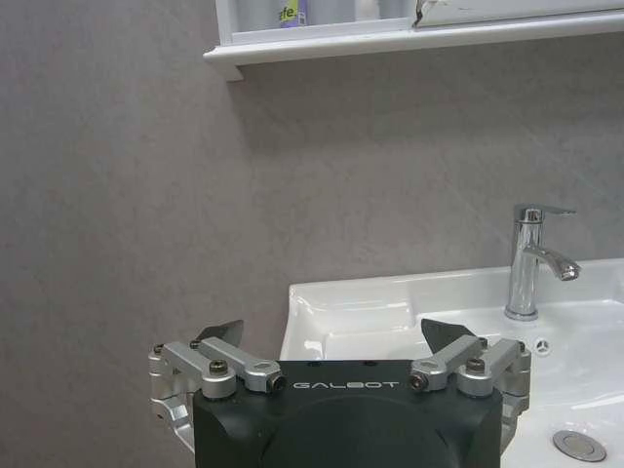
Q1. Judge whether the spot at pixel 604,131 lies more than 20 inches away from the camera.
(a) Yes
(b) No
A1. a

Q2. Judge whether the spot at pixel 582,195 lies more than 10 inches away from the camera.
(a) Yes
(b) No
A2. a

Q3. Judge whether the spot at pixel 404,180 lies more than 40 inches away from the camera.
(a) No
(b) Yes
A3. a

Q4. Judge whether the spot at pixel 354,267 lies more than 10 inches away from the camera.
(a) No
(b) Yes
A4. b

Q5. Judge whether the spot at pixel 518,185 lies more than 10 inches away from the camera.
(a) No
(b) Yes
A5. b

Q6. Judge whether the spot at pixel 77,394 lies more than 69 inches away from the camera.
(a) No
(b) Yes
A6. a

